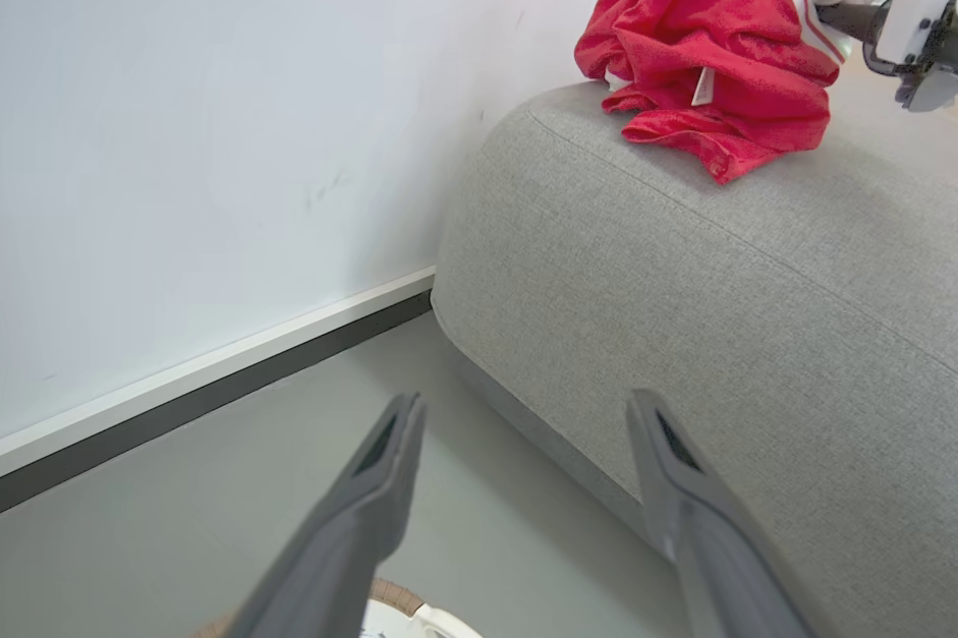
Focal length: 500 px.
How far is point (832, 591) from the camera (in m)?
0.340
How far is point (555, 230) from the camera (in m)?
0.375
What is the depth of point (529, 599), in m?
0.458
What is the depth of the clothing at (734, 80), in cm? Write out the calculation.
Physical size ≈ 15.7 cm
Opposite edges: (617, 80), (833, 80)
Size in the image = 833 − 617 = 216 px
Depth = focal length × physical size ÷ size in the image = 500 × 15.7 ÷ 216 = 36.3 cm
